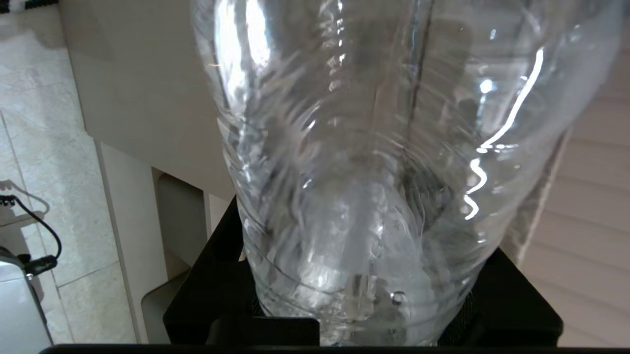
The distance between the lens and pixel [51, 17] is 62.1 cm.
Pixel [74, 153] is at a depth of 72.0 cm.
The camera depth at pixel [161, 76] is 43.5 cm.
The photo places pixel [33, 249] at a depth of 71.8 cm.
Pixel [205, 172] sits 45.9 cm from the camera.
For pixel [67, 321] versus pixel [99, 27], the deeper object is pixel [67, 321].
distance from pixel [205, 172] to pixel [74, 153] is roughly 47.0 cm
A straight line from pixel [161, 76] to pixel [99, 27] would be 17.0 cm long.
